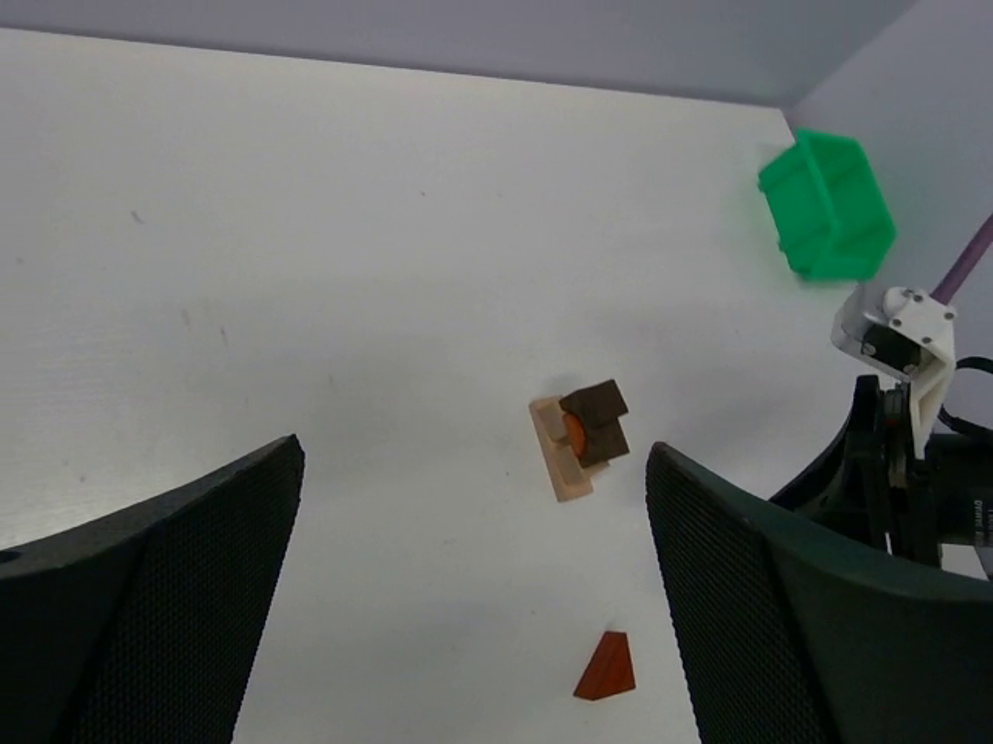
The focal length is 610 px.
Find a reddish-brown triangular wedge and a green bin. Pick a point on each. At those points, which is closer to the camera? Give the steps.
Reddish-brown triangular wedge: pixel (608, 667), depth ≈ 46.9 cm
Green bin: pixel (827, 200), depth ≈ 71.5 cm
Compare the depths: 46.9 < 71.5
Closer to the camera: reddish-brown triangular wedge
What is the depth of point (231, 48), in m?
0.534
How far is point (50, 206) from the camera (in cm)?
43.1
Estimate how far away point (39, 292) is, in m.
0.411
